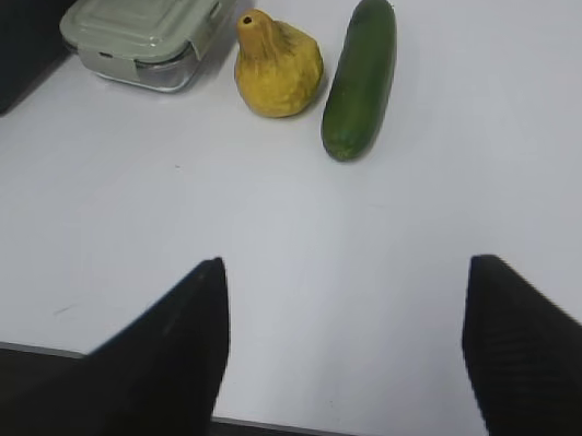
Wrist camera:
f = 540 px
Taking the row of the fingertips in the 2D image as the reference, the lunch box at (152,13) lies above it.
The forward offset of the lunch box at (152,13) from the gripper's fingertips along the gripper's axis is 32.5 centimeters.
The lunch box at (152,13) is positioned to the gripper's left.
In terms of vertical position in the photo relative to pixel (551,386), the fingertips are further up.
